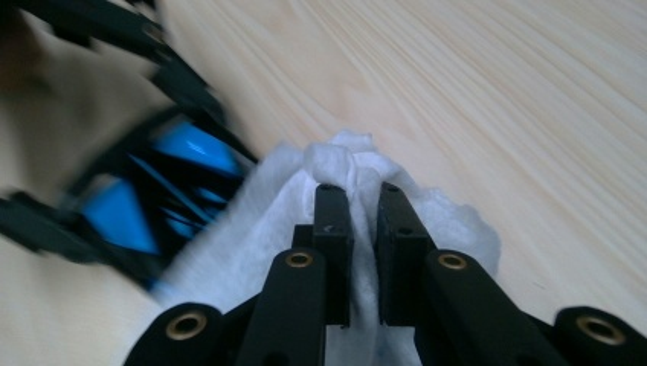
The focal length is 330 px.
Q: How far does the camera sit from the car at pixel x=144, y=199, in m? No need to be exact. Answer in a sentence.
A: In this image, the depth of the car at pixel x=144, y=199 is roughly 0.12 meters.
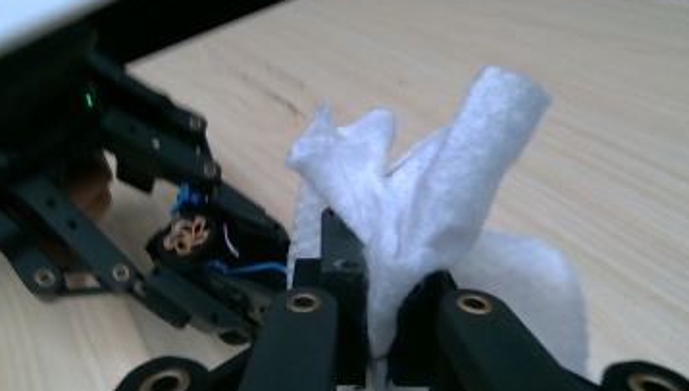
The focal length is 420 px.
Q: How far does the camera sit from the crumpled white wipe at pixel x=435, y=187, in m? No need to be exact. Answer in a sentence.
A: In this image, the depth of the crumpled white wipe at pixel x=435, y=187 is roughly 0.08 meters.
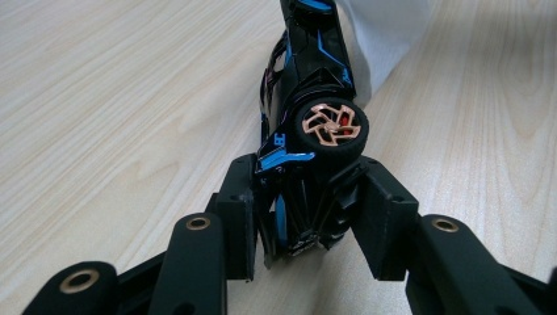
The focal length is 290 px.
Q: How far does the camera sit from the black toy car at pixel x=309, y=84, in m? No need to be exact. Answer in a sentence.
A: In this image, the depth of the black toy car at pixel x=309, y=84 is roughly 0.09 meters.
